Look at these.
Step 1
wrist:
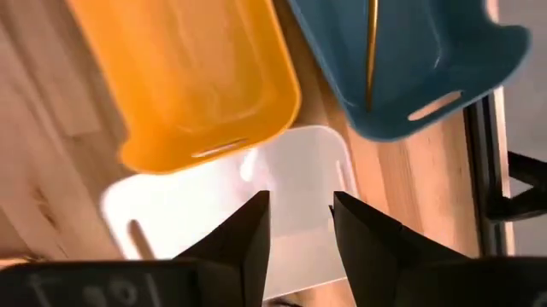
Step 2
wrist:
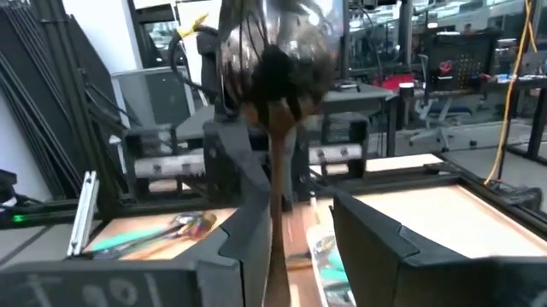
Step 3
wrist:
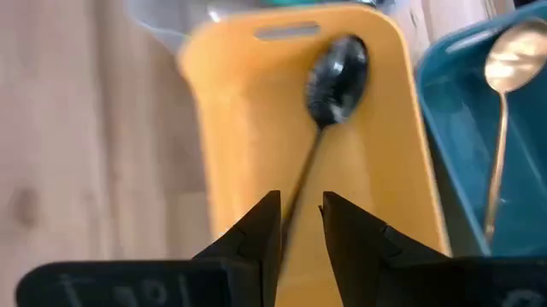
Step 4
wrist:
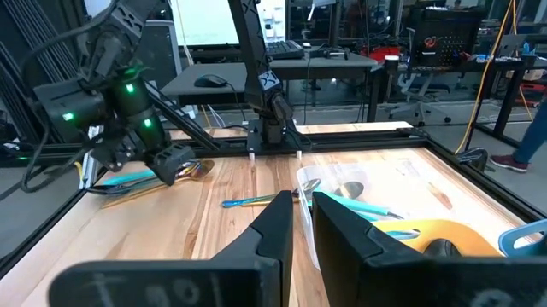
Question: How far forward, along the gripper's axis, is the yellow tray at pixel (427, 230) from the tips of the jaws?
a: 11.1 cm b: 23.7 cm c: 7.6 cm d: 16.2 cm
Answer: d: 16.2 cm

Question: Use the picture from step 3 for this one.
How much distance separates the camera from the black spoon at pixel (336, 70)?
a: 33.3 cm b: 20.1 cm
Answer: b: 20.1 cm

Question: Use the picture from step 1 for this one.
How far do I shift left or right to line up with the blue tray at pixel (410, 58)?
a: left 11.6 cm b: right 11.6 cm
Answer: b: right 11.6 cm

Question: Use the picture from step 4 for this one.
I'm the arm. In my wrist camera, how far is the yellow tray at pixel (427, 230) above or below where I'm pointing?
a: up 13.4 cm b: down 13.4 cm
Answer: b: down 13.4 cm

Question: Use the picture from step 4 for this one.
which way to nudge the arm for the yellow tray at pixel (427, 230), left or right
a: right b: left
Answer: a: right

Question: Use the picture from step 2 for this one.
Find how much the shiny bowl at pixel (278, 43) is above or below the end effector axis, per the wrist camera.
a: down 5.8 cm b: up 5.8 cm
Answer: b: up 5.8 cm

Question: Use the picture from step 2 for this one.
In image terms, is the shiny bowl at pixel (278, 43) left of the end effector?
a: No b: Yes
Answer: b: Yes

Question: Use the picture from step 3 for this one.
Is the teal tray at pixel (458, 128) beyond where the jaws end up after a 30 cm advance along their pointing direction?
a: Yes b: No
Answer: b: No

